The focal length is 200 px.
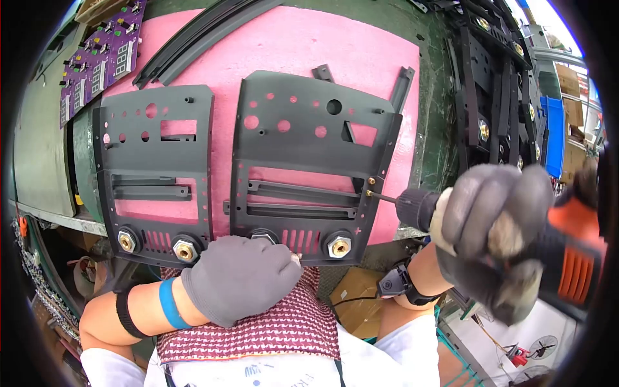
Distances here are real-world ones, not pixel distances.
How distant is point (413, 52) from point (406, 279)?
29.2 cm

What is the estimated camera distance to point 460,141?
0.211 m

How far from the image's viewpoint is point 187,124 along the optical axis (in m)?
0.159

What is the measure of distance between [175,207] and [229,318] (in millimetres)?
132

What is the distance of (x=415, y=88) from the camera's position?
196mm

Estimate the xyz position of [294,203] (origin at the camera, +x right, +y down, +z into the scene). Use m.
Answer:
(-0.016, 0.011, 0.209)

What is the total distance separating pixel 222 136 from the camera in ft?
0.564

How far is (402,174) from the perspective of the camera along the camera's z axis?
231mm

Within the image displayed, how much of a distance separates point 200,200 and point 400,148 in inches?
9.07

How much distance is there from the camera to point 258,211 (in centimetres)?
20.1

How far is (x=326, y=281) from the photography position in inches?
49.52

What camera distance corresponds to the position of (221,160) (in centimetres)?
17.8

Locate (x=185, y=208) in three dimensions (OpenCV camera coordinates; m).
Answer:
(-0.135, 0.017, 0.185)

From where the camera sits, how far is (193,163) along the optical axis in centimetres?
16.1

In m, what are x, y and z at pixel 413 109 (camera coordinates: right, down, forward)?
(0.129, -0.104, 0.205)
